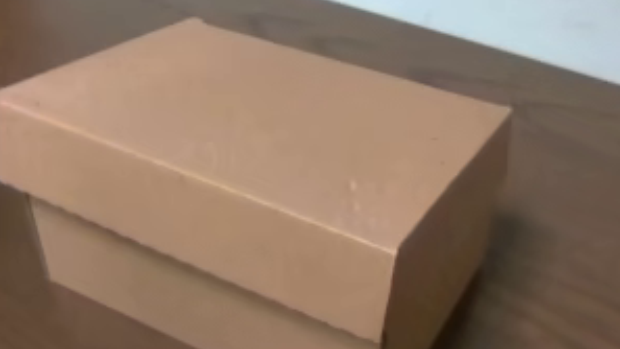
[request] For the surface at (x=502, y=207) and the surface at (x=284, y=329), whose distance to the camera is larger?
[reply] the surface at (x=502, y=207)
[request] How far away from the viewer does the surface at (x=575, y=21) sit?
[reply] around 58.7 centimeters
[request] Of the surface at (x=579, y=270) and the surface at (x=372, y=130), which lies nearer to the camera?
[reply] the surface at (x=372, y=130)
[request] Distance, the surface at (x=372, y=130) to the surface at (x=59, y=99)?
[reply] around 13.4 centimeters
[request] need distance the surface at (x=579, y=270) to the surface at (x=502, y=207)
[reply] around 7.0 centimeters
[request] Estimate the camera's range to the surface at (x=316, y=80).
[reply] around 33.7 centimeters
